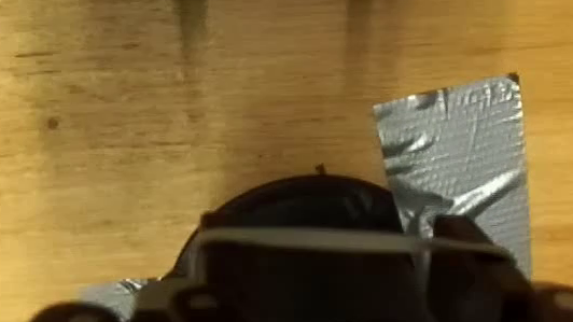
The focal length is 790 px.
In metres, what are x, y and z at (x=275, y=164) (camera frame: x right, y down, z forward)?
(-0.004, 0.001, 0.273)

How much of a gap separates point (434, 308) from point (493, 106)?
0.388 feet

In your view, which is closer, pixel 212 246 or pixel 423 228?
pixel 212 246

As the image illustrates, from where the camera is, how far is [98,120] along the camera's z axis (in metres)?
0.257

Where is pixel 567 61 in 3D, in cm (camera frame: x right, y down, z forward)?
(9.1, -3.3, 27.1)

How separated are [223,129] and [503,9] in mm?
97

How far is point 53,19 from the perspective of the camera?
0.792 ft

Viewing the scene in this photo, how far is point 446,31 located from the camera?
10.27 inches

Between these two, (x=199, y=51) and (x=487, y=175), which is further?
(x=487, y=175)

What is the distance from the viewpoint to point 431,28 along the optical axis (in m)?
0.260

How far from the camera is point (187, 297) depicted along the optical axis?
125 millimetres

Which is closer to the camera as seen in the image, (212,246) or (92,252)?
(212,246)

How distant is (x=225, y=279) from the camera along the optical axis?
138mm

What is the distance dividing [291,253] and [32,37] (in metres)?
0.106

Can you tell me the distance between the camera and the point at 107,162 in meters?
0.264

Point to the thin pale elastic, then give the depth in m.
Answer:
(309, 238), 0.255 m

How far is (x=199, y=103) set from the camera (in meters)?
0.260

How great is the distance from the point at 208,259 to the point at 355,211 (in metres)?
0.133
